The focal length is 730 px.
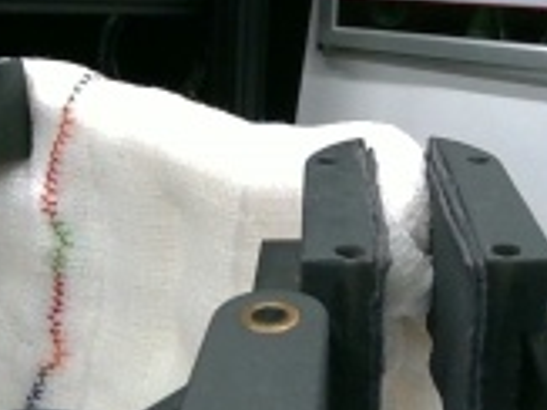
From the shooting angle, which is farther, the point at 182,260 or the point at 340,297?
the point at 182,260

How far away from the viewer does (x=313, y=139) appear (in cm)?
13.2

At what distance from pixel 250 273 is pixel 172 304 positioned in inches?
1.24

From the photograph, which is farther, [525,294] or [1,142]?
[1,142]

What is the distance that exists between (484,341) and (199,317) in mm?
85

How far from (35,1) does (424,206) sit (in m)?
1.174

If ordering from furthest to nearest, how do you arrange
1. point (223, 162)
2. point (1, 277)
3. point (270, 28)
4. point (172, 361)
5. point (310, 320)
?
point (270, 28), point (1, 277), point (172, 361), point (223, 162), point (310, 320)

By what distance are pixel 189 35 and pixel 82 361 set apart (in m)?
1.340

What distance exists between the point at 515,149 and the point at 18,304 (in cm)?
125.8

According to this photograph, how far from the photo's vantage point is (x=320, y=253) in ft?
0.264

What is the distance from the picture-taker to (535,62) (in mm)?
1252

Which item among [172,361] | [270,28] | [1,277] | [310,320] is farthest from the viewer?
[270,28]

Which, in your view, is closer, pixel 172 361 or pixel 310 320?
pixel 310 320

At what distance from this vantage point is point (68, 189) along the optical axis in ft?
0.574

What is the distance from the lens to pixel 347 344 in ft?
0.265

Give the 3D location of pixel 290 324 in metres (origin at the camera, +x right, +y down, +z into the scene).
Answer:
(0.002, 0.011, 0.071)

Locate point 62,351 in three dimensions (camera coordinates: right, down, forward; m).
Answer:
(-0.050, 0.035, 0.183)

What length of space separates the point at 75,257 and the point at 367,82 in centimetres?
140.7

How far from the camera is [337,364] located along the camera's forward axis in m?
0.081

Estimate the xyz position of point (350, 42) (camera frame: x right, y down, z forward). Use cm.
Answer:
(16.6, -34.6, 152.2)

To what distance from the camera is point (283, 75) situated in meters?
1.443

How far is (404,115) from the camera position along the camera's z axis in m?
1.486

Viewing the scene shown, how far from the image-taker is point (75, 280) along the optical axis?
0.179m
